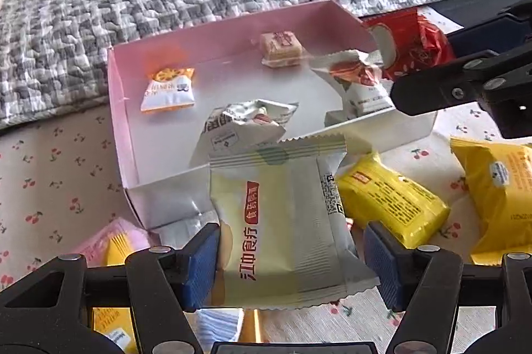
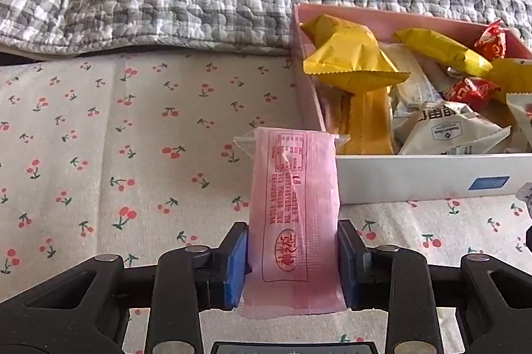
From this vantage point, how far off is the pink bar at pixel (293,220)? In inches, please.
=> Depth: 5.3 inches.
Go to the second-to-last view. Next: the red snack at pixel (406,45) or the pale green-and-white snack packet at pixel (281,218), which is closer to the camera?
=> Pretty sure it's the pale green-and-white snack packet.
